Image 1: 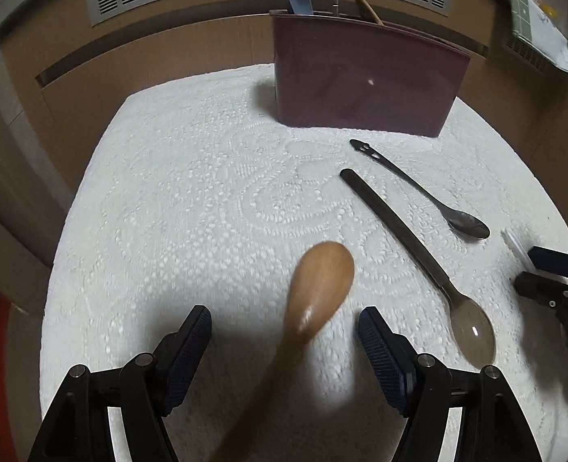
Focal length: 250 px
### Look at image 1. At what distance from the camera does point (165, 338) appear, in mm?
82

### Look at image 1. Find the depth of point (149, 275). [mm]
130

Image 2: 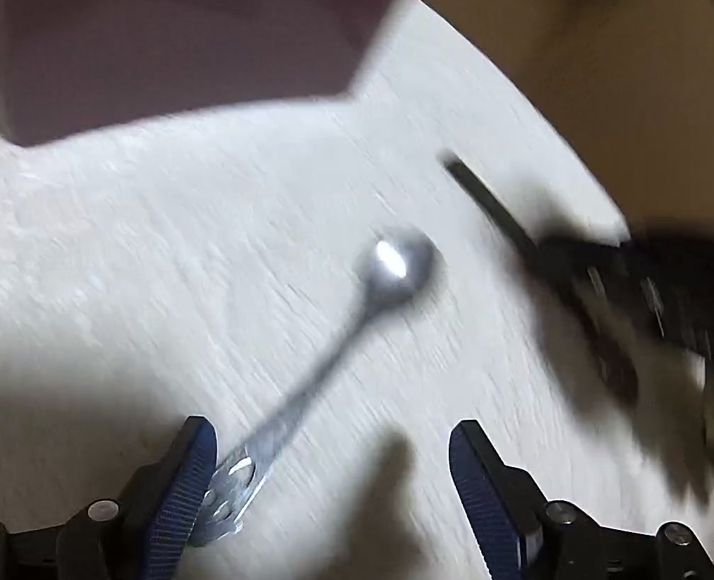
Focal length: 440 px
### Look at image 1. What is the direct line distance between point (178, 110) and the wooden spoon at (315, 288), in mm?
249

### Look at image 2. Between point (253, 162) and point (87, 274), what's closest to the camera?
point (87, 274)

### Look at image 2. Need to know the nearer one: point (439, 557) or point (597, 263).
point (439, 557)

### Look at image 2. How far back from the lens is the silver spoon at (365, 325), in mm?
161

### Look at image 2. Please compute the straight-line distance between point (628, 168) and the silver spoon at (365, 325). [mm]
790

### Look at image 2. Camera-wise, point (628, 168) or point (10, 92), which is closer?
point (10, 92)

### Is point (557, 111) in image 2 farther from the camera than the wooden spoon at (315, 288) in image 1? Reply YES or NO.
YES.

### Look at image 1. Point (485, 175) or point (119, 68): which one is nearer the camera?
point (485, 175)

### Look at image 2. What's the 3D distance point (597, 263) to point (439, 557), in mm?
140

